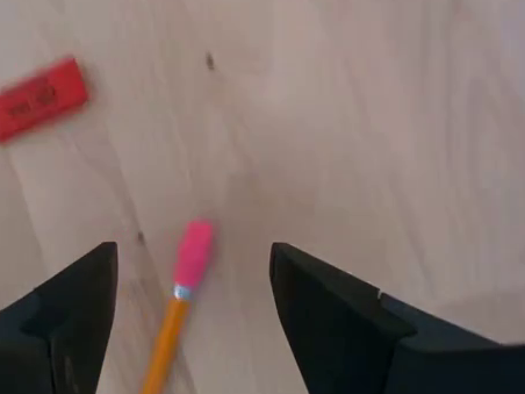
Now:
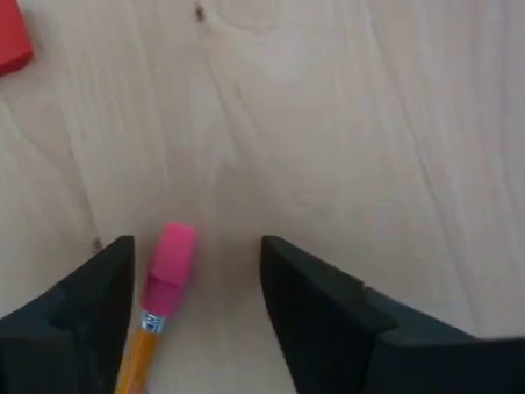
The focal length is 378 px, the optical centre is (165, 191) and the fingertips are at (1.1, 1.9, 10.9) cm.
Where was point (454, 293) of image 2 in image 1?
[411, 272]
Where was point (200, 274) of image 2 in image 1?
[218, 257]
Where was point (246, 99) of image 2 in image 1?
[248, 124]
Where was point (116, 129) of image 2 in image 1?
[151, 151]
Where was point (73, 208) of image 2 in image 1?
[122, 210]
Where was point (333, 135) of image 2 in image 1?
[312, 152]
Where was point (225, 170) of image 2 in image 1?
[234, 178]
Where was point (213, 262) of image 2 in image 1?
[227, 247]
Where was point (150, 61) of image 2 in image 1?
[174, 99]
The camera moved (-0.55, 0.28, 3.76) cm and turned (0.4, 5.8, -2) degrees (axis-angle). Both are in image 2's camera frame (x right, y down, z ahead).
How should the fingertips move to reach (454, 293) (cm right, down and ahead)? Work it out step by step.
Same point in image 1: (411, 272)
Lens distortion: small
Corrected for the turn = (411, 272) rotated by (-0.4, -5.8, 2) degrees = (357, 277)
Parallax in x = 357 - 454 = -97 px
Pixels from centre = 357 - 165 = 192 px
Depth = (focal length * move right - pixels from centre * move ahead) / parallax = (378 * (-0.55) - 192 * 3.76) / (-97) = (-207.9 - 721.92) / (-97) = -929.82 / (-97) = 9.6 cm
Right of the camera = (x - centre x) * depth / focal length = (454 - 165) * 9.6 / 378 = 7.3 cm
Down from the camera = (y - centre y) * depth / focal length = (293 - 191) * 9.6 / 378 = 2.6 cm
Offset = (right, down, depth) - fingertips = (7.3, 2.6, 9.6) - (1.1, 1.9, 10.9) = (6.2, 0.7, -1.3) cm
Would closing now pinch that exact spot? no
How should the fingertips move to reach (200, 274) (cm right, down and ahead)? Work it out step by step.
Same point in image 1: (218, 257)
Lens distortion: small
Corrected for the turn = (218, 257) rotated by (-0.4, -5.8, 2) degrees = (177, 260)
Parallax in x = 177 - 200 = -23 px
Pixels from centre = 177 - 165 = 12 px
Depth = (focal length * move right - pixels from centre * move ahead) / parallax = (378 * (-0.55) - 12 * 3.76) / (-23) = (-207.9 - 45.12) / (-23) = -253.02 / (-23) = 11.0 cm
Right of the camera = (x - centre x) * depth / focal length = (200 - 165) * 11.0 / 378 = 1.0 cm
Down from the camera = (y - centre y) * depth / focal length = (274 - 191) * 11.0 / 378 = 2.4 cm
Offset = (right, down, depth) - fingertips = (1.0, 2.4, 11.0) - (1.1, 1.9, 10.9) = (-0.1, 0.5, 0.1) cm
Would closing now pinch that exact spot? yes
